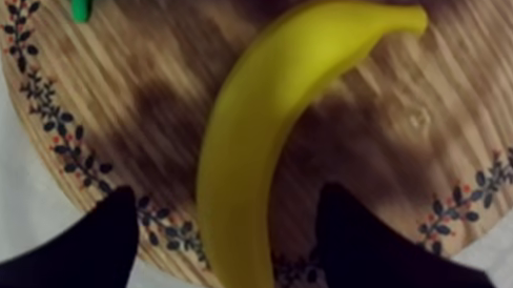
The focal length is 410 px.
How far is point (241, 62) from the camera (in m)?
0.156
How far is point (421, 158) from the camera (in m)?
0.173
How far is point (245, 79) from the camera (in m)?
0.151
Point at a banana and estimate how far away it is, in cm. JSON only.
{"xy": [282, 90], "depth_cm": 15.0}
